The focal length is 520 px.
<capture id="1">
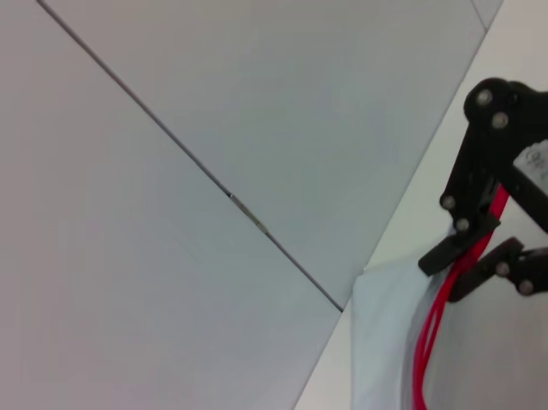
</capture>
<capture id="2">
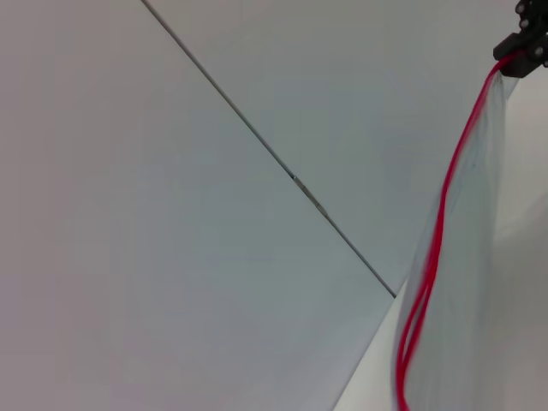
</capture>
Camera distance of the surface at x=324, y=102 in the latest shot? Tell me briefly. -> Roughly 16.6 inches.
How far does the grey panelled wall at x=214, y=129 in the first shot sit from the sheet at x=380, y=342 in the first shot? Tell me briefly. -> 8.2 inches or so.
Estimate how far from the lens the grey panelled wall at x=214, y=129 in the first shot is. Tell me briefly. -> Roughly 14.8 inches.
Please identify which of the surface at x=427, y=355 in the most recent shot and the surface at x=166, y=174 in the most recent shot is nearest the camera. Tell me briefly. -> Pretty sure it's the surface at x=166, y=174 in the most recent shot.
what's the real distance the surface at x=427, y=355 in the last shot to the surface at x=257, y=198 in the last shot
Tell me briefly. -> It's about 7.1 inches.
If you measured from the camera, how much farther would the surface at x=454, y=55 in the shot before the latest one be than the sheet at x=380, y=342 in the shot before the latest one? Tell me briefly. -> The surface at x=454, y=55 in the shot before the latest one is 6.5 inches farther back.
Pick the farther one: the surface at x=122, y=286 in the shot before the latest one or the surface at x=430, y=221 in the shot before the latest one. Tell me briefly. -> My answer is the surface at x=430, y=221 in the shot before the latest one.
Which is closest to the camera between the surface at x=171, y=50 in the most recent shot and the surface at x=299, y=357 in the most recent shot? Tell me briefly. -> The surface at x=171, y=50 in the most recent shot is in front.
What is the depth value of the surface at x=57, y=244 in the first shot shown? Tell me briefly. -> I'd say 12.2 inches.
